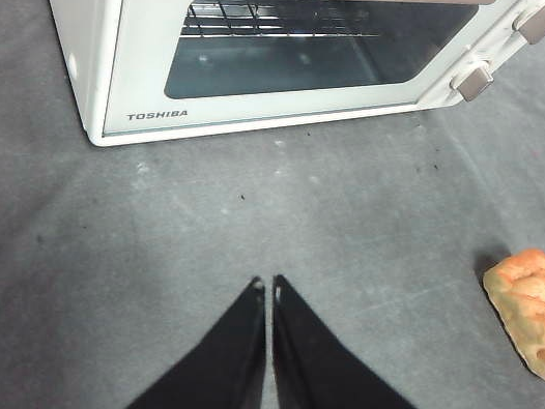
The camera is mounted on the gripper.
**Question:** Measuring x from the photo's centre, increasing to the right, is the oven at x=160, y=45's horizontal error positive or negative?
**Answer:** negative

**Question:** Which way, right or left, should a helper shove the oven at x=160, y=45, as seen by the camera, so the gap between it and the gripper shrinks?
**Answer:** right

